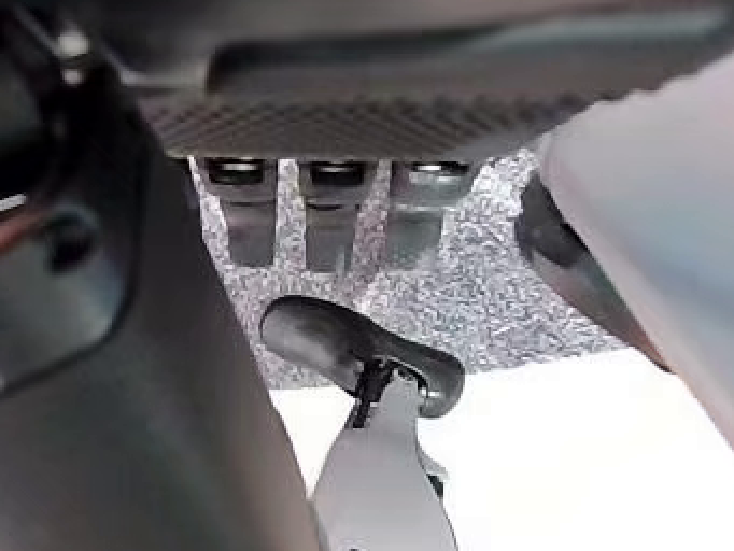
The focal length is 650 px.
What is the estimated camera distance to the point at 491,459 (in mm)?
697

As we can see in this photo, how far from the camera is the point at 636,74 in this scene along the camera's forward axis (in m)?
0.062

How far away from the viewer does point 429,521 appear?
0.434 metres

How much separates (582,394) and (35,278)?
65.5cm

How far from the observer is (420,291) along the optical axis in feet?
2.055

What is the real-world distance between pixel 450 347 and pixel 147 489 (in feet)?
1.955

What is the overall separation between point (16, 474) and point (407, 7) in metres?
0.056

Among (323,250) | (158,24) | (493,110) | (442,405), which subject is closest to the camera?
(158,24)

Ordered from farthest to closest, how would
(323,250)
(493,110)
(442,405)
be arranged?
(442,405), (323,250), (493,110)

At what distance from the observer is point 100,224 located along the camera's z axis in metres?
0.055

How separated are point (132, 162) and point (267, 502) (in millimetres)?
44

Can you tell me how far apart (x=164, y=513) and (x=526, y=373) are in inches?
24.14

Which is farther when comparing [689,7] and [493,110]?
[493,110]

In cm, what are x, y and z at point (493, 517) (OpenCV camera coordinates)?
(13.7, 26.5, 72.1)

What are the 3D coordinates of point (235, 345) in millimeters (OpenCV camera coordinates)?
(-15, 8, 72)

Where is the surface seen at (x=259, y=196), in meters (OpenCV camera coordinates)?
(-0.026, -0.019, 0.153)

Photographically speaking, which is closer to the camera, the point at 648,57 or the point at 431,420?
the point at 648,57

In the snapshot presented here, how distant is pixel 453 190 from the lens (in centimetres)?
12.5

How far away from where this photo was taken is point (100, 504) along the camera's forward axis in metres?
0.064

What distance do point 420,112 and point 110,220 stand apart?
0.040 metres

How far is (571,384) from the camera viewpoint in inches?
25.57

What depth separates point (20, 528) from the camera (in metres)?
0.063

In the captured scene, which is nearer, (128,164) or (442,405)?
(128,164)
